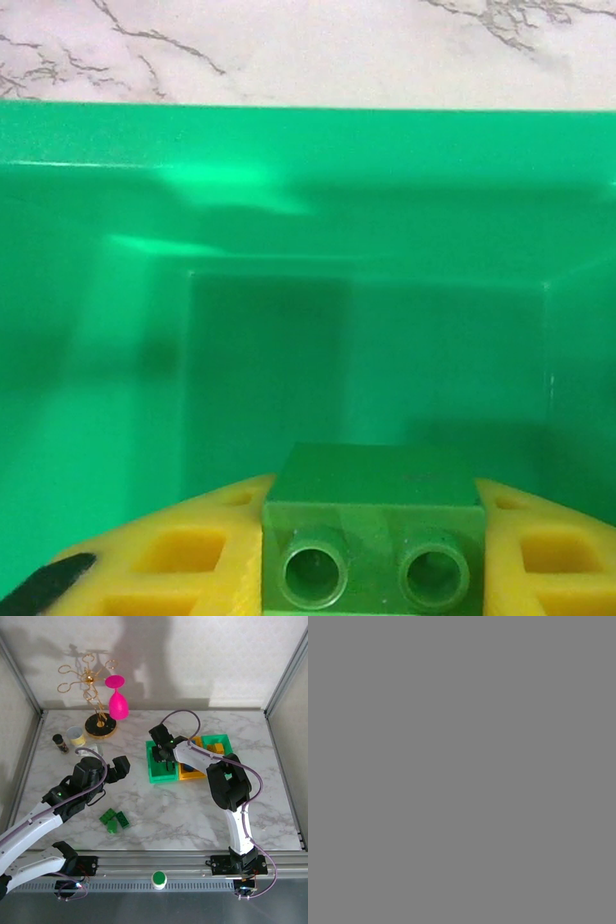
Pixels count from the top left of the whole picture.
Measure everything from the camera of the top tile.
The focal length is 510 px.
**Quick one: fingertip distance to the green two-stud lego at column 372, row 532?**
about 2.4 cm

